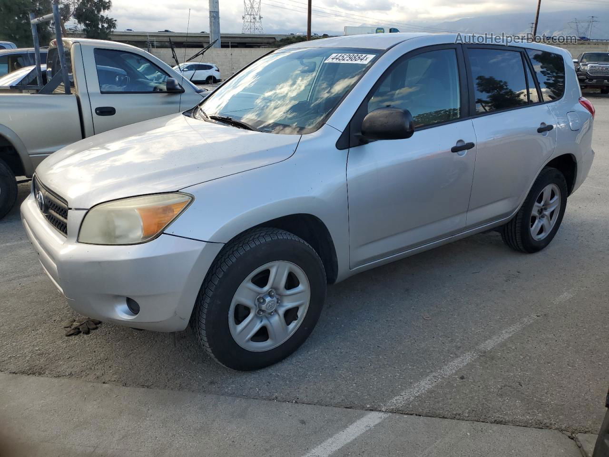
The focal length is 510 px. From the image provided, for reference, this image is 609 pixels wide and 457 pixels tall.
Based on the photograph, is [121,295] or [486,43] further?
[486,43]

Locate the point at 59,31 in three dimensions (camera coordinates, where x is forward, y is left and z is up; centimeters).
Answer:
(531, 254, 204)

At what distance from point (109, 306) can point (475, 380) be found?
6.40 ft

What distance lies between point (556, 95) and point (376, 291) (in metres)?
2.32

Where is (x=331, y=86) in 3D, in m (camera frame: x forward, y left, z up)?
(3.24, -0.17, 0.90)

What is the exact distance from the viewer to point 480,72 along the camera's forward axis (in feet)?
12.4

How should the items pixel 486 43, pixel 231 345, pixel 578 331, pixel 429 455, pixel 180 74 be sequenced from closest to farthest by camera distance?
1. pixel 429 455
2. pixel 231 345
3. pixel 578 331
4. pixel 486 43
5. pixel 180 74

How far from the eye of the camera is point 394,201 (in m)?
3.17

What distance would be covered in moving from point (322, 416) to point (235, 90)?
7.99ft

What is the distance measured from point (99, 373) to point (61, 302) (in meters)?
1.00

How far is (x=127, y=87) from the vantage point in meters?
5.82

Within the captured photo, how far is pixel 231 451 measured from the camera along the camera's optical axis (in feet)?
7.48

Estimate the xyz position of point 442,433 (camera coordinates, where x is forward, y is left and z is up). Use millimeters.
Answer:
(2389, -642, -957)

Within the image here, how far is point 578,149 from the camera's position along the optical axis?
4.52 metres

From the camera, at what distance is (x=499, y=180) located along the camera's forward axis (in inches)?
152

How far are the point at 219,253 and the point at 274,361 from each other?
77cm

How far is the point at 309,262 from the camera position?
2.81 metres

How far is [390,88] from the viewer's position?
3.26 meters

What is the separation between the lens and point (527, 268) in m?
4.33

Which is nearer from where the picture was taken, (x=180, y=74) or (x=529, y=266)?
(x=529, y=266)

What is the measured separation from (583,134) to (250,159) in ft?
10.9

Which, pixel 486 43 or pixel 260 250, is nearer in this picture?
pixel 260 250

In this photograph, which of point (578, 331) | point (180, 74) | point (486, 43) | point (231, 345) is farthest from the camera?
point (180, 74)
